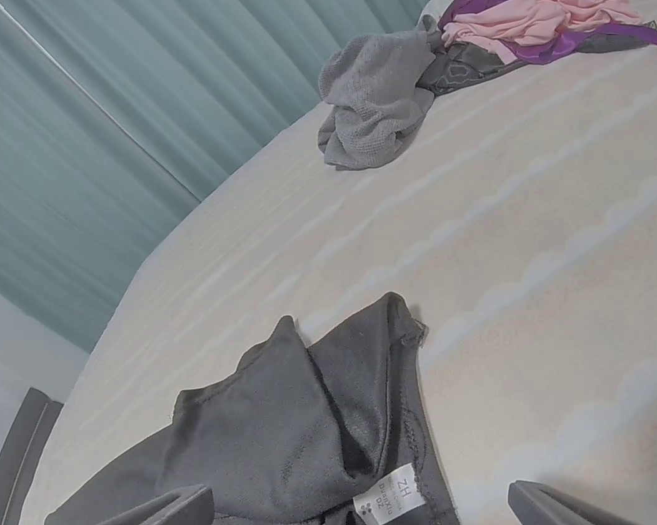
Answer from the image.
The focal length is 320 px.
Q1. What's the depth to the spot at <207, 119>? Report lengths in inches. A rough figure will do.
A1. around 58in

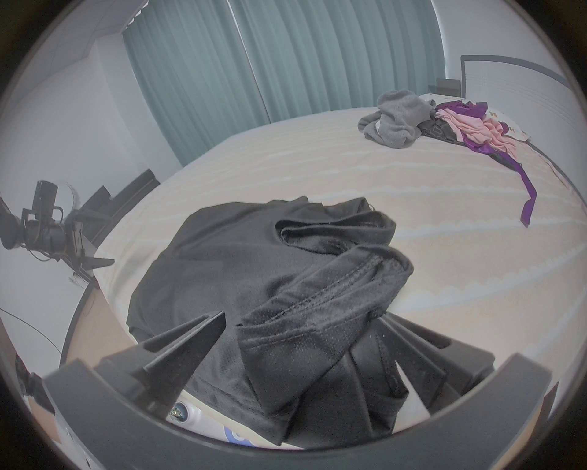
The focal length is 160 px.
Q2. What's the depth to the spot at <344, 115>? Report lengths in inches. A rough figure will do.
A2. around 28in

